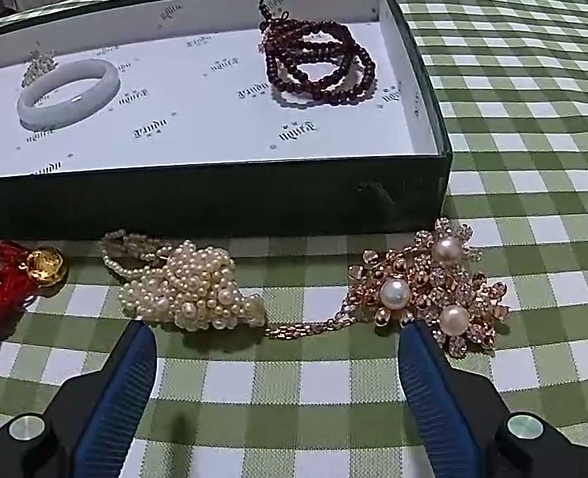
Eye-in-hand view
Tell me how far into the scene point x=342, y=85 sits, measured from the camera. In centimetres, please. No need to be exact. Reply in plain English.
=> Measured from the camera, point x=342, y=85 is 25 centimetres away.
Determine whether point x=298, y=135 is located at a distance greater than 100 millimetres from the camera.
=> Yes.
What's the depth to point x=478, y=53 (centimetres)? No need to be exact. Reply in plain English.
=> The camera sees point x=478, y=53 at a depth of 28 centimetres.
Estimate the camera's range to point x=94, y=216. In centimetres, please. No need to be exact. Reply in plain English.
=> From the viewpoint of this photo, point x=94, y=216 is 18 centimetres away.
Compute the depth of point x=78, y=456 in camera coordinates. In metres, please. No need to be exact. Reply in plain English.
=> Point x=78, y=456 appears at a camera distance of 0.07 metres.
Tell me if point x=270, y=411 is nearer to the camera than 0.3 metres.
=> Yes.
